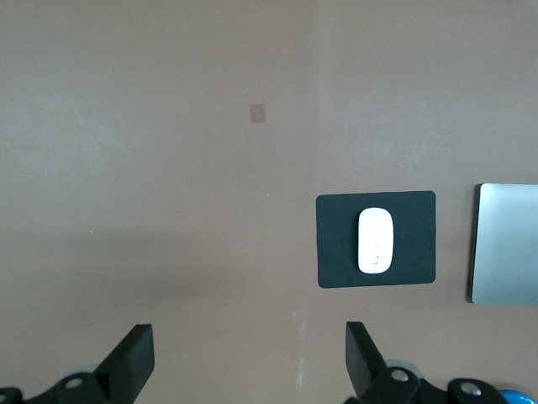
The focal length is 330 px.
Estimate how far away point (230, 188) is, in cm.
54.5
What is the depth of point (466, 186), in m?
0.550
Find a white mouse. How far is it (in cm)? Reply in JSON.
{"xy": [376, 227], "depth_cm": 54.8}
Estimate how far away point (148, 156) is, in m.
0.538
